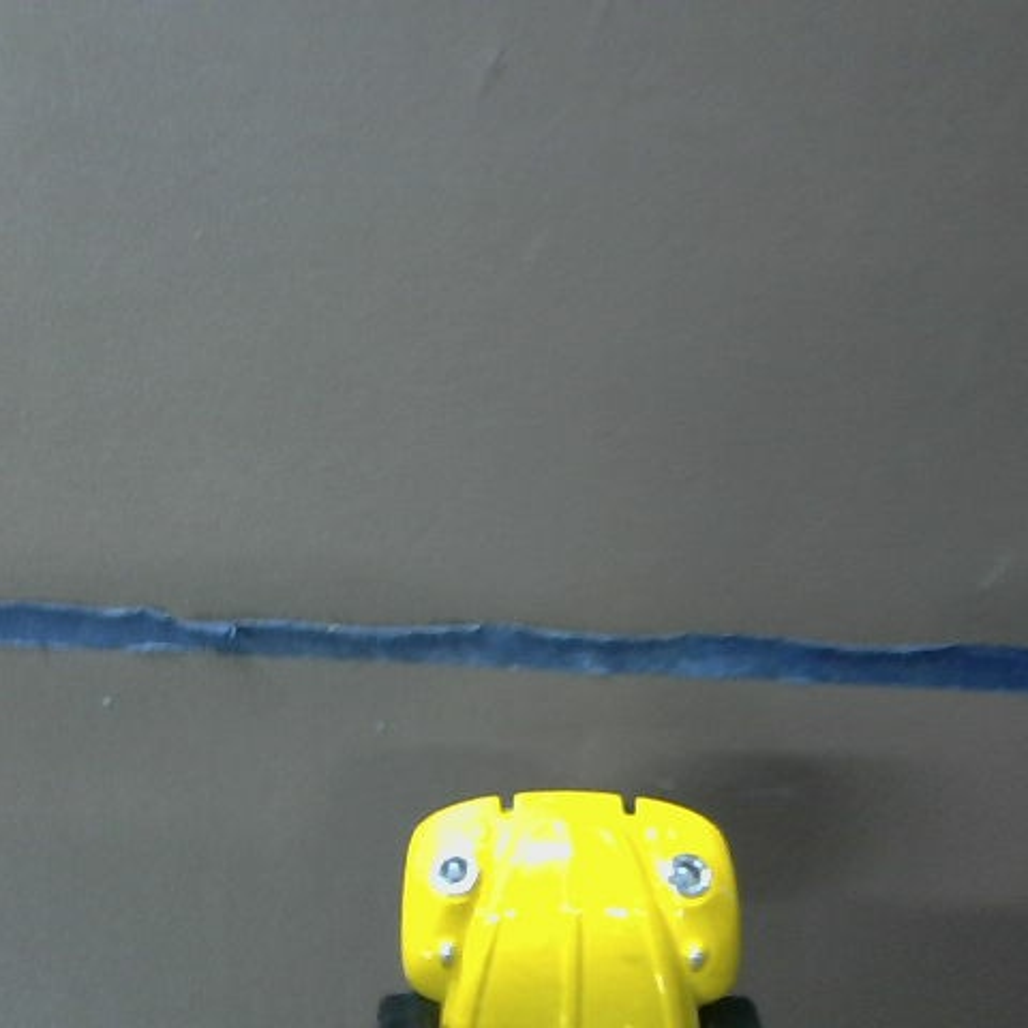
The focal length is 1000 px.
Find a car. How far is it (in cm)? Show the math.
Position in the image: (555, 909)
Opposite edges: (401, 909), (737, 909)
Span in the image = 737 − 401 = 336 px
Actual span ≈ 4.8 cm
Distance = focal length × actual span ÷ span in the image = 1000 × 4.8 ÷ 336 = 14.3 cm
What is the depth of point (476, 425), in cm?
19.2
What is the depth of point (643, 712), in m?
0.20
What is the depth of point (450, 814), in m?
0.15
